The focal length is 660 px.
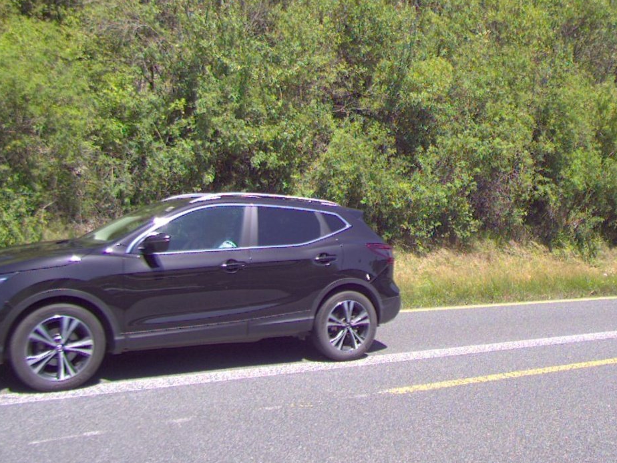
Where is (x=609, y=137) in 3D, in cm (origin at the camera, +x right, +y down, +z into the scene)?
(862, -257, 1811)

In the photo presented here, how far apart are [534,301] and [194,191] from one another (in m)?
6.80

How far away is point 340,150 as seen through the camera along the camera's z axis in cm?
1316

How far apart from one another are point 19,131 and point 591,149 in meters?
12.9

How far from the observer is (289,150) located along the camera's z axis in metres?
13.4

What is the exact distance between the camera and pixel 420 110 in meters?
15.9

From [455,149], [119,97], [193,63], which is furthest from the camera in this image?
[455,149]

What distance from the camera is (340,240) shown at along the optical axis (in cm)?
692

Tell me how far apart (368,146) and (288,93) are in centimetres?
214

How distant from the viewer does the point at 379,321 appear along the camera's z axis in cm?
690

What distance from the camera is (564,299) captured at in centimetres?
1091

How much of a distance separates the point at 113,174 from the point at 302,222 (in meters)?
6.43

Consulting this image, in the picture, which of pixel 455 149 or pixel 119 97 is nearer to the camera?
pixel 119 97

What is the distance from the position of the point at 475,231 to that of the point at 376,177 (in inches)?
150

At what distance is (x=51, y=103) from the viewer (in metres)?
11.5

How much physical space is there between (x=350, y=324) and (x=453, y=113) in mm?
10510

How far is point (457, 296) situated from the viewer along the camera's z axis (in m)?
7.23

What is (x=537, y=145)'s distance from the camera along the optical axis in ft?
54.6

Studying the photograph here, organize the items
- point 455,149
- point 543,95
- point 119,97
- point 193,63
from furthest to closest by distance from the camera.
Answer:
point 543,95 → point 455,149 → point 193,63 → point 119,97

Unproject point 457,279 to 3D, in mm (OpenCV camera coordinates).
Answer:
(1681, 518, 7264)

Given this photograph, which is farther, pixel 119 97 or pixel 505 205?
pixel 505 205

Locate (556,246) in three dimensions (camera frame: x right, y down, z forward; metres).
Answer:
(6.41, 0.38, 16.47)

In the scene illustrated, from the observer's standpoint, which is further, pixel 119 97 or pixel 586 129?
pixel 586 129
